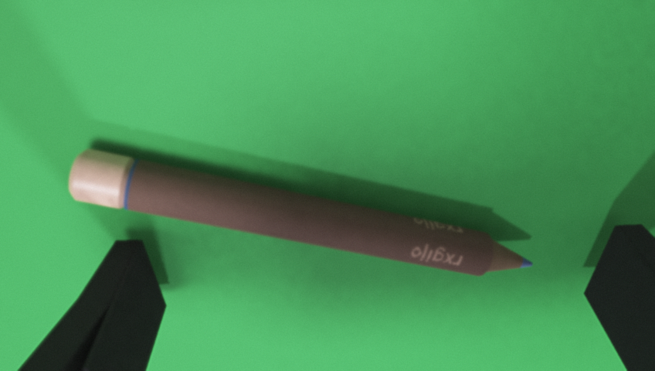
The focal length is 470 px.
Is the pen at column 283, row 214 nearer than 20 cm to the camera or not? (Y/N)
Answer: Y.
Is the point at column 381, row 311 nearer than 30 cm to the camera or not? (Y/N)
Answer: Y.
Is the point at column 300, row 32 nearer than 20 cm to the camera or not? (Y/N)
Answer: Y.
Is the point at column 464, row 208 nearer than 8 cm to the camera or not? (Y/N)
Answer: N.
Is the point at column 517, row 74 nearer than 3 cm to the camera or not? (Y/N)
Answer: N.
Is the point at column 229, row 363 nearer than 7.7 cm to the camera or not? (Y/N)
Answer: N.
